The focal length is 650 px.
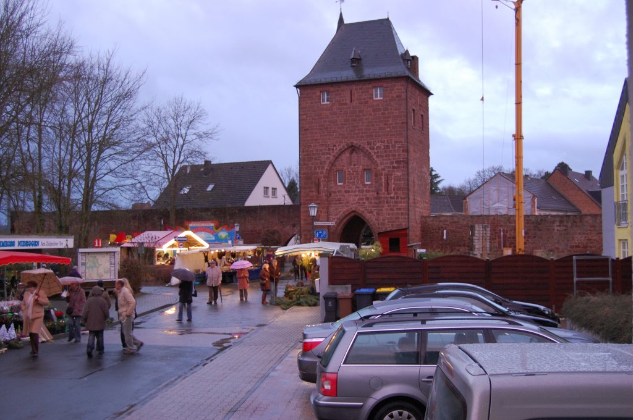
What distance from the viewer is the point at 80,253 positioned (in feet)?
86.1

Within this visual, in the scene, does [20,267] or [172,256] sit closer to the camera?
[20,267]

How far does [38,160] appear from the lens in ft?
98.5

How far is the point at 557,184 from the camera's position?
70.1 m

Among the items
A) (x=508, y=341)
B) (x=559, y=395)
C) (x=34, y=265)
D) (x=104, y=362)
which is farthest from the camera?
(x=34, y=265)

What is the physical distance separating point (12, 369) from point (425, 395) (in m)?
8.70

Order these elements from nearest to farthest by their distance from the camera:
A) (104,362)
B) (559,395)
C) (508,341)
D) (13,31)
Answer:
1. (559,395)
2. (508,341)
3. (104,362)
4. (13,31)

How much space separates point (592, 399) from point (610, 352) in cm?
71

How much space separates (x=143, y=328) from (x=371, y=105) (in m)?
25.8

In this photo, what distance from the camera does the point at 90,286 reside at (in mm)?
26469

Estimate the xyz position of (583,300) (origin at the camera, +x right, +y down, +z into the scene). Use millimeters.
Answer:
(5830, 1979, 14211)

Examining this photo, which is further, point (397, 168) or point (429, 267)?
point (397, 168)

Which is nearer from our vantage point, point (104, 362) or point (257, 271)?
point (104, 362)

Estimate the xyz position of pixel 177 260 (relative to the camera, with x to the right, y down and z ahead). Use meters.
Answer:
(-7.66, 2.81, 35.88)

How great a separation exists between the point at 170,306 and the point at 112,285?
12.4 ft

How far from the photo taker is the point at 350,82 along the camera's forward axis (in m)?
40.8

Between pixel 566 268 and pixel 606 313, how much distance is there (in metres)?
8.78

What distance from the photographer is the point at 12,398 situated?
983cm

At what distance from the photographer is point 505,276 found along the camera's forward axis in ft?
66.1

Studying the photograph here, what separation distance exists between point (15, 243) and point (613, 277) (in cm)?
1859

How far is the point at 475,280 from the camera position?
66.0ft

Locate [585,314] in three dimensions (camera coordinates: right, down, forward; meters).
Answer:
(5.33, 2.08, 12.91)

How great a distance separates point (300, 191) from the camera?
42562 millimetres
